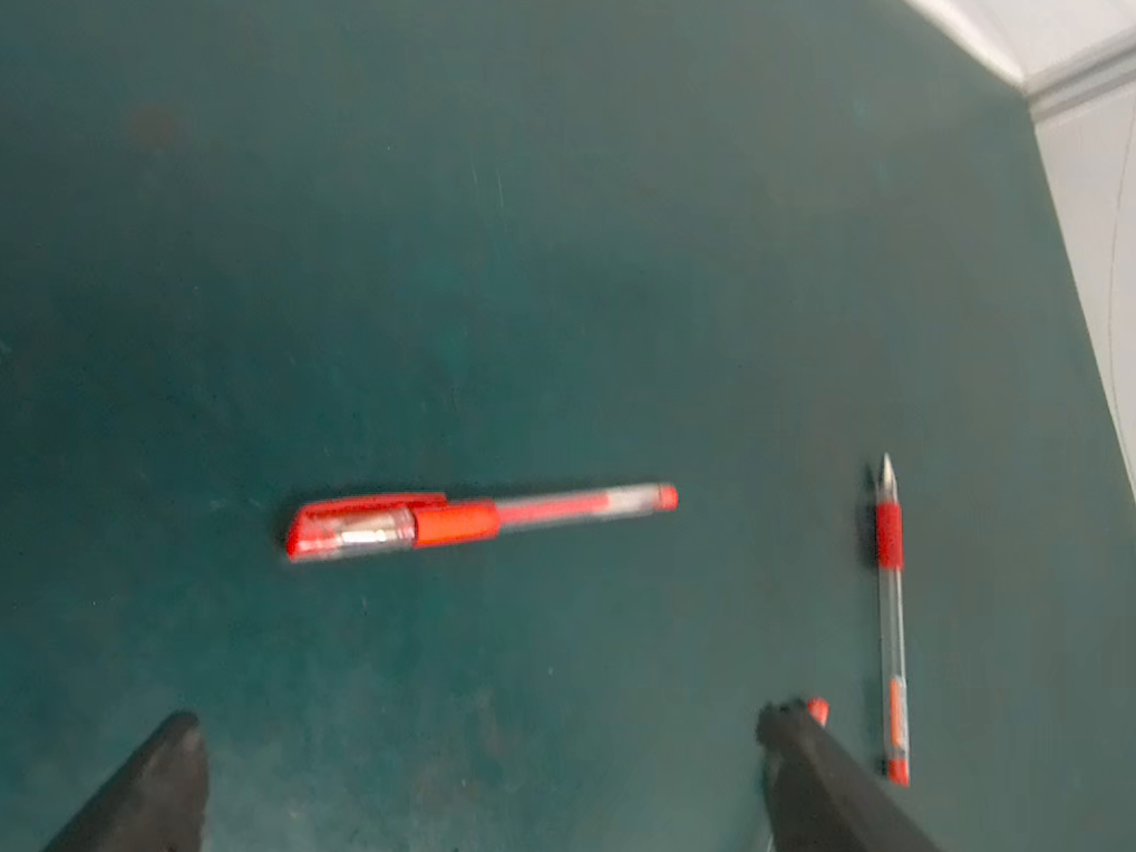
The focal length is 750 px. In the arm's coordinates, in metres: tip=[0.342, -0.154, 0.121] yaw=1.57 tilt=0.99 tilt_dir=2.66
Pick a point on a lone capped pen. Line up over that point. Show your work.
Lone capped pen: at (466, 522)
Spot straight below the gripper: (219, 703)
Error right in the image ~ 0.067 m
Error up in the image ~ 0.045 m
Image right, in the arm's axes = (cos(yaw), sin(yaw)) = (cos(1.57), sin(1.57)) = (0.001, 1.000)
Image up, in the arm's axes = (-sin(yaw), cos(yaw)) = (-1.000, 0.001)
Move = error right * image right + error up * image up = 0.067 * (0.001, 1.000) + 0.045 * (-1.000, 0.001) = (-0.045, 0.067) m
Goal = tip + move = (0.342, -0.154) + (-0.045, 0.067) = (0.297, -0.087) m
Length of the move = sqrt((-0.045)**2 + 0.067**2) = 0.081 m
Lined up to begin with (within 0.02 m)? 0.081 >= 0.02, so no
